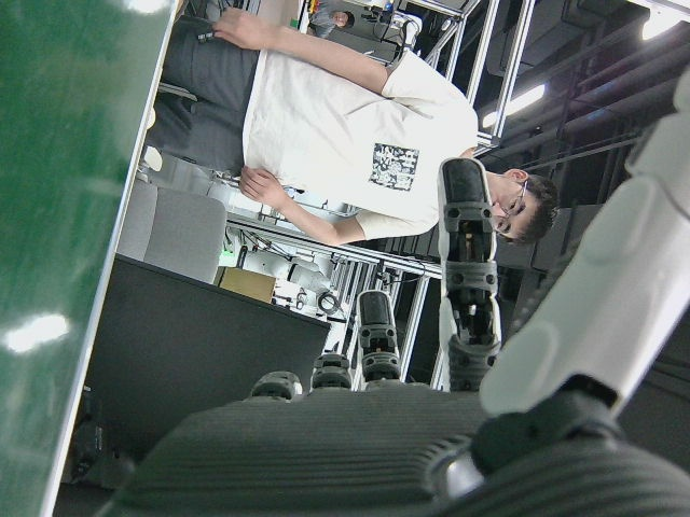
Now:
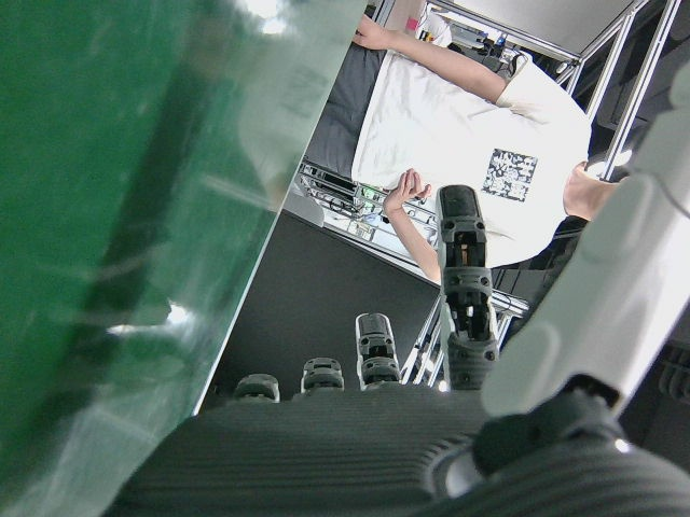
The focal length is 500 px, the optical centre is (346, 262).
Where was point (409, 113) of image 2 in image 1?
[292, 108]
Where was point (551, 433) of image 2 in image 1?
on the gripper
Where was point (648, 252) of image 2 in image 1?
moved
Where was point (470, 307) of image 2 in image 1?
moved
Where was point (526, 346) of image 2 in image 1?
on the gripper
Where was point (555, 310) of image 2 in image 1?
on the gripper
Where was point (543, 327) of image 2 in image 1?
on the gripper
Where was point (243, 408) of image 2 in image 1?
on the gripper
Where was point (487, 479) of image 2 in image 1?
on the gripper
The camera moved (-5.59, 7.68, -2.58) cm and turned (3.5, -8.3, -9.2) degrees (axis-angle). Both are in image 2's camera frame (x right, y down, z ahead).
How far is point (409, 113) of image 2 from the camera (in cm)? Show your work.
In image 1: (292, 108)
Lens distortion: small
Corrected for the turn = (292, 108) rotated by (-3.5, 8.3, 9.2) degrees = (387, 140)
Parallax in y = 140 - 113 = 27 px
Pixels from centre = 140 - 262 = -122 px
Depth = (focal length · move down - pixels from centre · move ahead) / parallax = (500 · 7.68 - (-122) · (-2.58)) / 27 = (3840 - 314.76) / 27 = 3525.24 / 27 = 130.6 cm
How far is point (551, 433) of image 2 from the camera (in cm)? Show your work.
In image 1: it moves with the camera, so can't triangulate
Depth ≈ 6.7 cm
